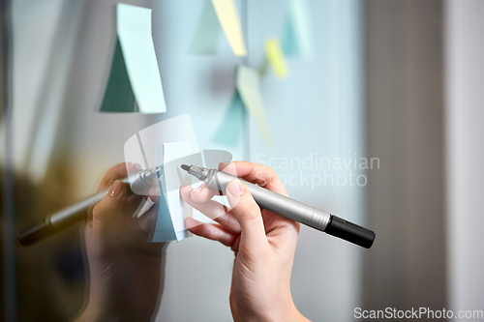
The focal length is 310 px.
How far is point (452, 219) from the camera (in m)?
0.252
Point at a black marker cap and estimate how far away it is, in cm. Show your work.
Pixel: (349, 232)
Endpoints: (328, 223), (374, 240)
Span in pixels = sqrt((374 - 328)^2 + (240 - 223)^2) = 49 px
Real span ≈ 3.3 cm
Depth = focal length * real span / span in pixels = 310 * 3.3 / 49 = 20.9 cm
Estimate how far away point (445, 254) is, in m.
0.251
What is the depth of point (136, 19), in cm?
21.0
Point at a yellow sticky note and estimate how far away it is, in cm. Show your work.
Pixel: (253, 99)
Endpoints: (241, 66), (269, 144)
Span in pixels = sqrt((269 - 241)^2 + (144 - 66)^2) = 83 px
Real span ≈ 6.2 cm
Depth = focal length * real span / span in pixels = 310 * 6.2 / 83 = 23.2 cm
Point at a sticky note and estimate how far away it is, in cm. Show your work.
Pixel: (140, 57)
Endpoints: (128, 5), (153, 112)
Span in pixels = sqrt((153 - 128)^2 + (112 - 5)^2) = 110 px
Real span ≈ 7.5 cm
Depth = focal length * real span / span in pixels = 310 * 7.5 / 110 = 21.1 cm
